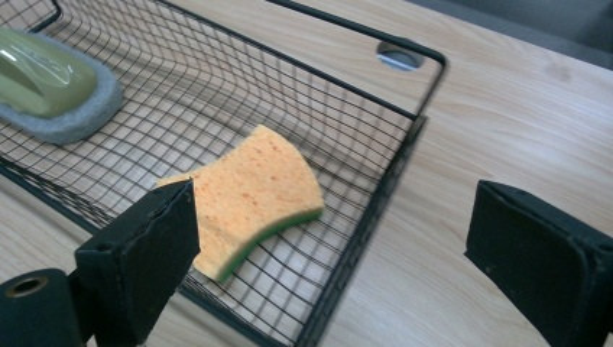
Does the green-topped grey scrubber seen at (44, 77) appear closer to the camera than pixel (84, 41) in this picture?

Yes.

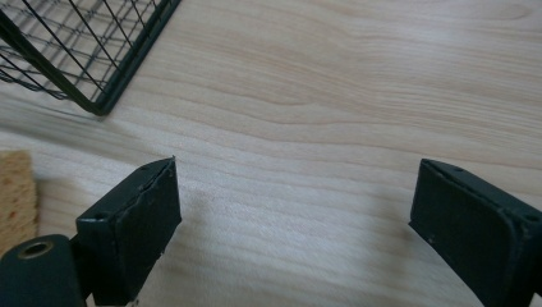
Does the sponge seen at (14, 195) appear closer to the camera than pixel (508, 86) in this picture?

Yes.

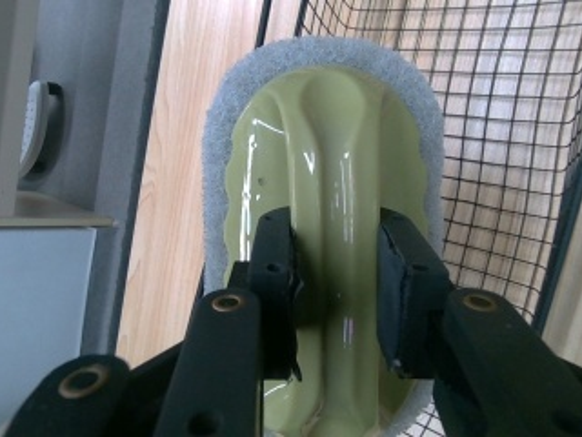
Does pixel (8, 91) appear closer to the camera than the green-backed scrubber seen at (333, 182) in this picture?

No.

